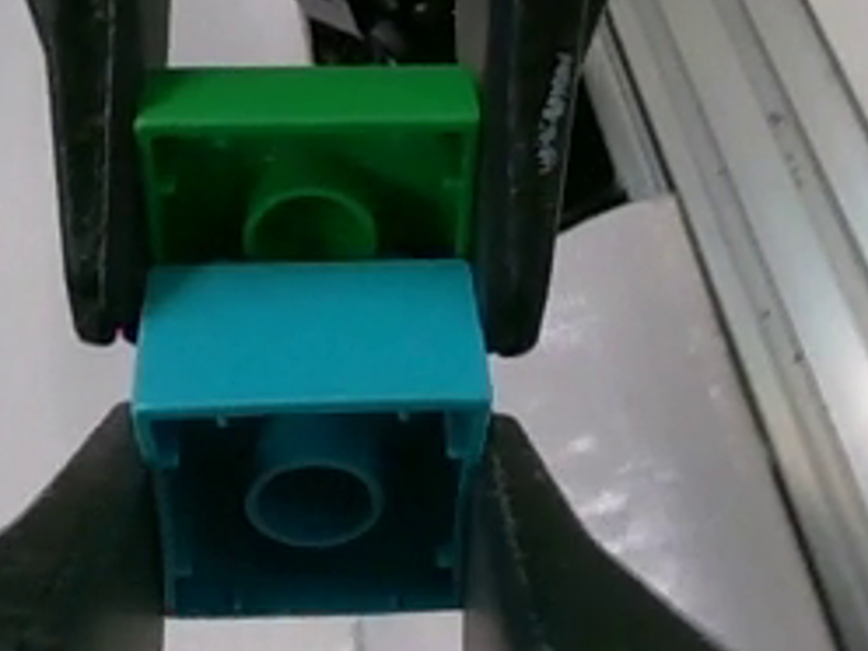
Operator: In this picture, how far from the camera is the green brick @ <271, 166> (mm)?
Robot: Approximately 128 millimeters.
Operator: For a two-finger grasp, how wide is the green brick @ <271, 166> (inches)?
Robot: I'd put it at 0.7 inches.
